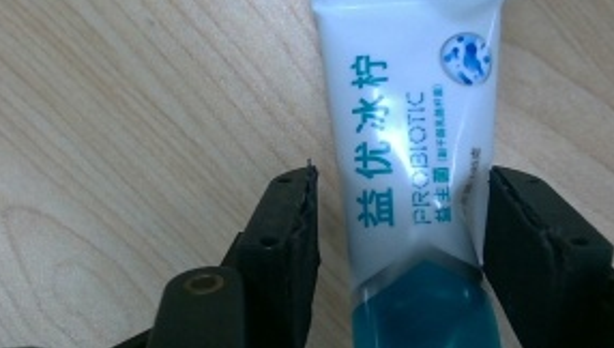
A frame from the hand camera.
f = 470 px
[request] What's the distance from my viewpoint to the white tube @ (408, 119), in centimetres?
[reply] I'd estimate 10.4 centimetres.
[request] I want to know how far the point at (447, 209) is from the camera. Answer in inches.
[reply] Estimated at 3.4 inches.
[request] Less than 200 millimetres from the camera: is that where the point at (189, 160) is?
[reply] yes
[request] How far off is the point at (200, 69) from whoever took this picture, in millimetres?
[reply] 123 millimetres.
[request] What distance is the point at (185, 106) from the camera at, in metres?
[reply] The camera is 0.123 metres from the point at (185, 106).
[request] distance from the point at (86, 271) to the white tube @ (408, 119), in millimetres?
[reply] I'd say 89 millimetres.
